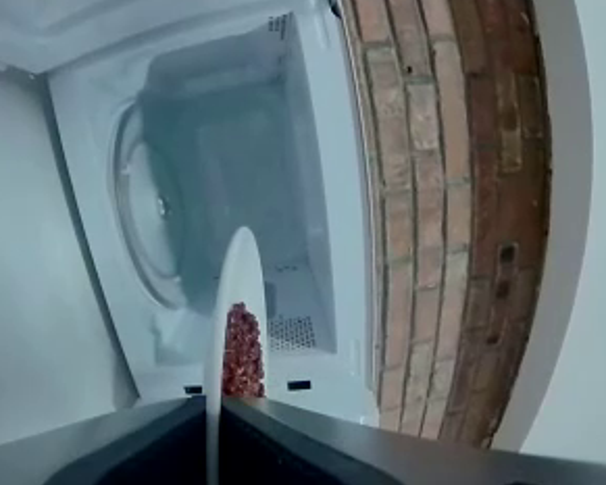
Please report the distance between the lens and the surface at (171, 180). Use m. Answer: About 0.392 meters
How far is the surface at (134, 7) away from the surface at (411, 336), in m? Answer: About 0.675 meters
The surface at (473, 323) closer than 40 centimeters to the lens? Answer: No
